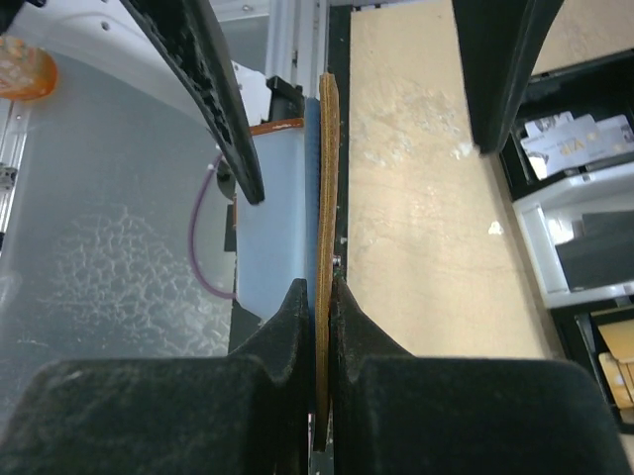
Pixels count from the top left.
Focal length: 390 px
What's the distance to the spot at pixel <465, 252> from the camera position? Its depth is about 466 mm.
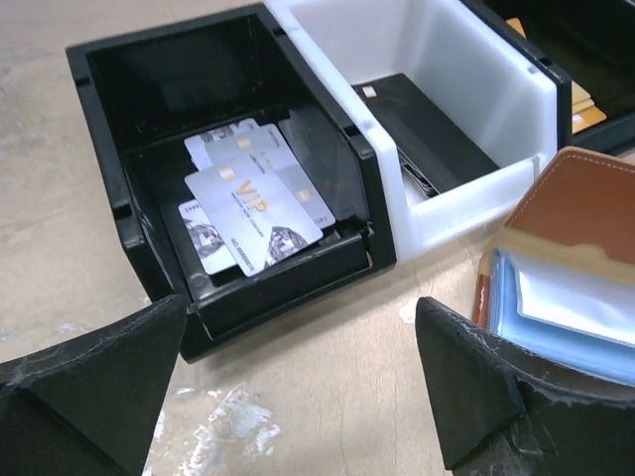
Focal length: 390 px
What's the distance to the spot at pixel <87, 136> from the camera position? Its depth is about 286 mm.
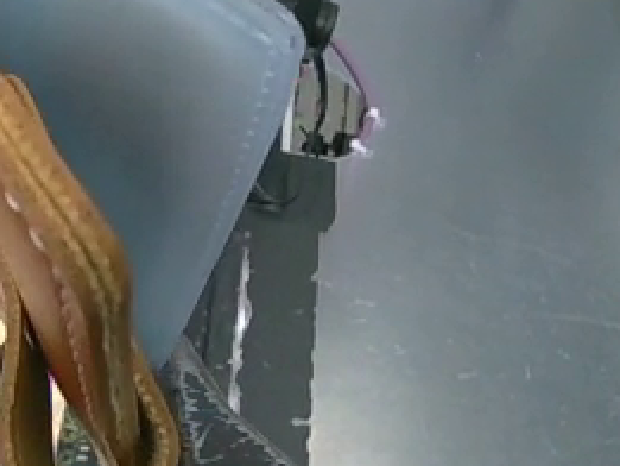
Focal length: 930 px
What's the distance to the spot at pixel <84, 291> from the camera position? Its depth is about 83 mm.
